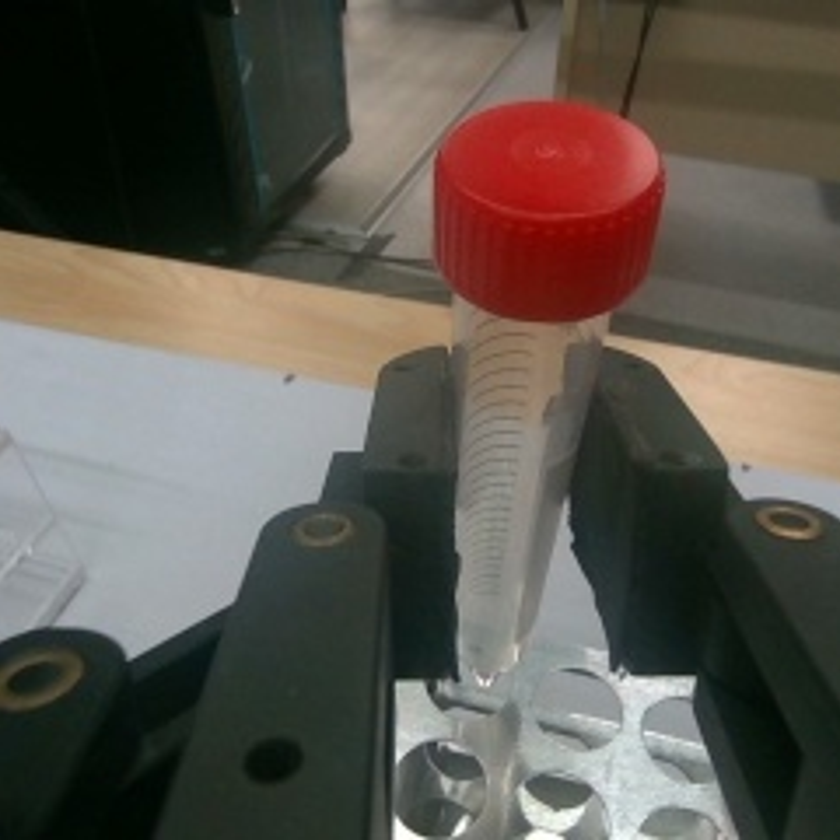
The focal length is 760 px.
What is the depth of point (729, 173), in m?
2.118
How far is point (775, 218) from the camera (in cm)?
192.8
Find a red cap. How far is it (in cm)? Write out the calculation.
Pixel: (547, 173)
Opposite edges: (435, 211), (659, 211)
Apparent size = 659 - 435 = 224 px
Physical size: about 1.8 cm
Distance from the camera = focal length * physical size / apparent size = 760 * 1.8 / 224 = 6.1 cm
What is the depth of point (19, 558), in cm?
23.5
